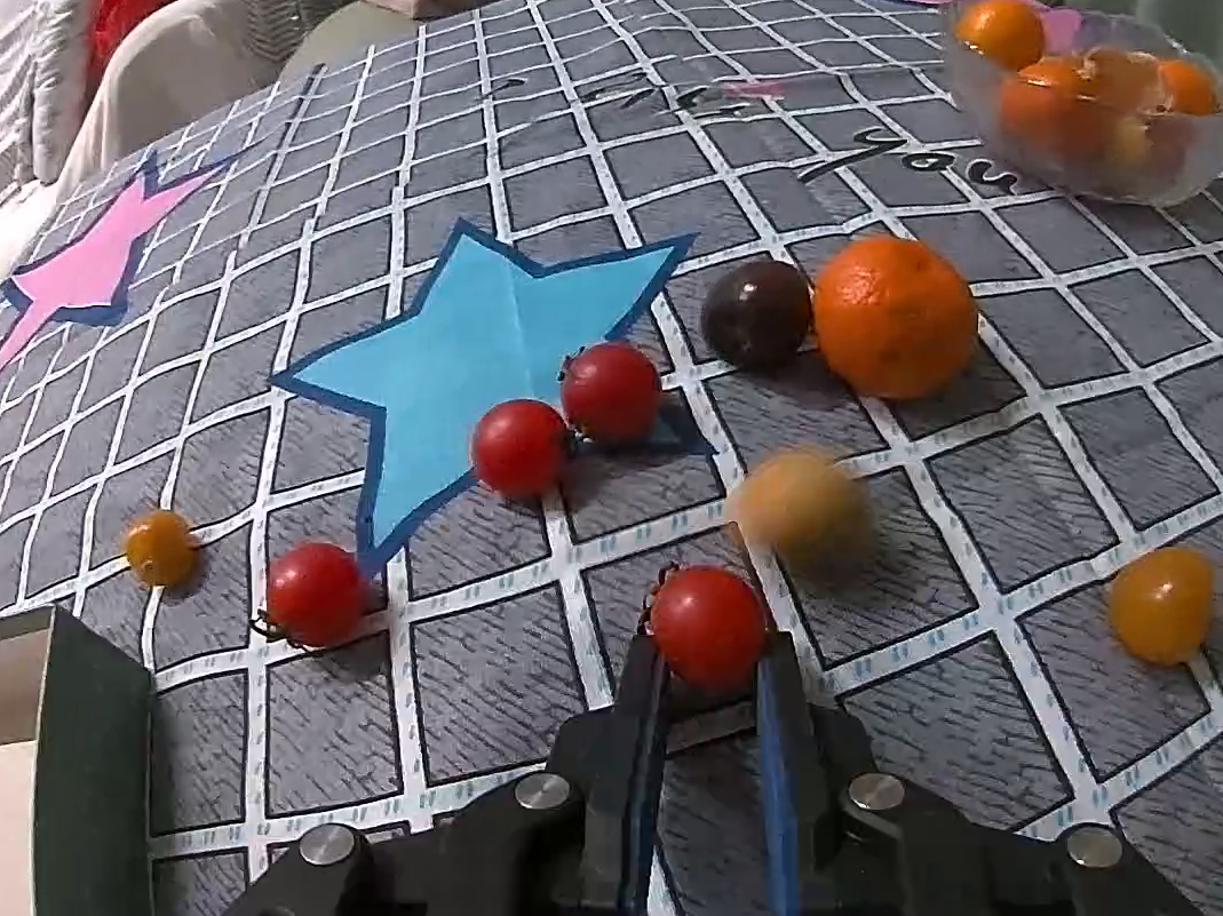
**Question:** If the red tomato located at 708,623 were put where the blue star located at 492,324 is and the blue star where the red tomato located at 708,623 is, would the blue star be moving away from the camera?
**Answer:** no

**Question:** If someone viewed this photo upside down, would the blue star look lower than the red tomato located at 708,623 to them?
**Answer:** yes

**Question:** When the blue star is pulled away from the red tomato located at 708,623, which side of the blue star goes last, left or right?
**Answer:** right

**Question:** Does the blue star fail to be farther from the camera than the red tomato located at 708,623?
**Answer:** no

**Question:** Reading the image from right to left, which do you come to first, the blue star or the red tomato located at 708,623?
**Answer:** the red tomato

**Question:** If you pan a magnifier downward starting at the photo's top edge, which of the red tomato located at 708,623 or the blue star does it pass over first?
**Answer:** the blue star

